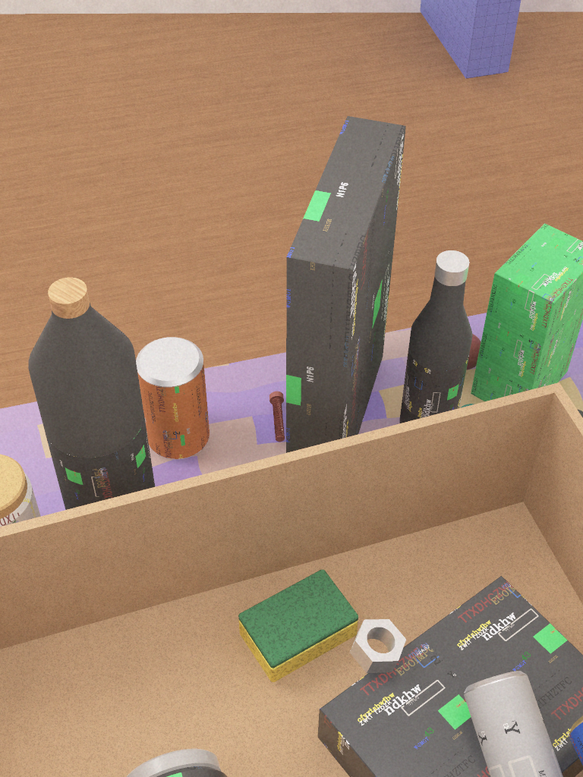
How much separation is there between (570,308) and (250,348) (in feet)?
3.958

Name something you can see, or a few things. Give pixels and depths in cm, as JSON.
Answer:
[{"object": "bolt", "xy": [278, 416], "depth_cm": 114.4}, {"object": "box", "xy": [531, 316], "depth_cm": 105.1}]

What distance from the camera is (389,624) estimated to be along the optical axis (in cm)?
90.5

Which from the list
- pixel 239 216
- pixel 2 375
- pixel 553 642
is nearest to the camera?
pixel 553 642

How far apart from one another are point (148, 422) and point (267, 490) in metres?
0.211

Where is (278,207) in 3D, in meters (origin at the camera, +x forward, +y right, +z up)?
(2.530, -0.029, 0.425)

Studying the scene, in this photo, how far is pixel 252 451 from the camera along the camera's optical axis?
1.129 m

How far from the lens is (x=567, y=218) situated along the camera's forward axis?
250.8 centimetres

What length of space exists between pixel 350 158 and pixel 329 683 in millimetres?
464

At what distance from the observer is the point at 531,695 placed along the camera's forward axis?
2.777 ft

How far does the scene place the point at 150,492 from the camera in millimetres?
886

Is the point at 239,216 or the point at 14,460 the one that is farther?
the point at 239,216

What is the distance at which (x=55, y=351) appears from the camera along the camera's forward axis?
0.858 metres

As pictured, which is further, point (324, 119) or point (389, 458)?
point (324, 119)

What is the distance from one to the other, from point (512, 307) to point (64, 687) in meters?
0.551

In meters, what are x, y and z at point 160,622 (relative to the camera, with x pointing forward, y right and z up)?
(0.993, -0.121, -0.216)

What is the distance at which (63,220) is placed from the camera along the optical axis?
8.187 feet

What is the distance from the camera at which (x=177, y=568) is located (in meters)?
0.971
